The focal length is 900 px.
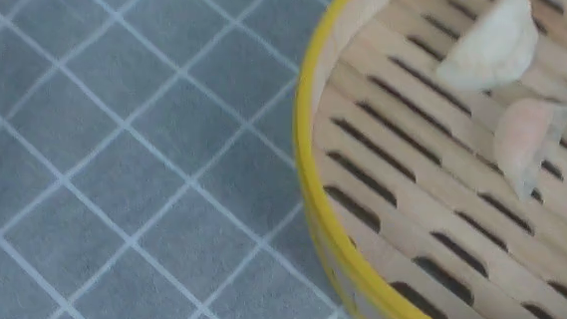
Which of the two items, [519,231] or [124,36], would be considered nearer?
[519,231]

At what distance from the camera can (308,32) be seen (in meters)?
0.468

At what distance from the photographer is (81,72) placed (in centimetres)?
48.0

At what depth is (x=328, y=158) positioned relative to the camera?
0.413 m

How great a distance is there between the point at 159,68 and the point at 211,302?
12.9 centimetres

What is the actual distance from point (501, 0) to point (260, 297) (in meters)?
0.179

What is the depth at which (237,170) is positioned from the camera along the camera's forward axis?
17.49 inches

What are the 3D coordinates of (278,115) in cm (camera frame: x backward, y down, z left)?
(-45.2, -2.2, 0.2)

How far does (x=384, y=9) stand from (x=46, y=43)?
183 mm

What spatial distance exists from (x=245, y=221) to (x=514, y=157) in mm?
130

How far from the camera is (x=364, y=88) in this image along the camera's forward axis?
1.393ft

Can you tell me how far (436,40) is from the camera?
43.1 centimetres

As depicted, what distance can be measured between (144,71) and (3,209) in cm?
9.7

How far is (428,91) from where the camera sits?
42.2 cm

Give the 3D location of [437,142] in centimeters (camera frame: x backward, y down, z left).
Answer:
(-41.2, -0.8, -7.1)

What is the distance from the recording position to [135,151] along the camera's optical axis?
17.98 inches

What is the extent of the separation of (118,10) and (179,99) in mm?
67

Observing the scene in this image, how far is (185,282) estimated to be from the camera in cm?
42.5

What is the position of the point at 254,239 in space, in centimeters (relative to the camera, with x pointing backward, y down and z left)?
(-42.9, 3.8, 1.3)
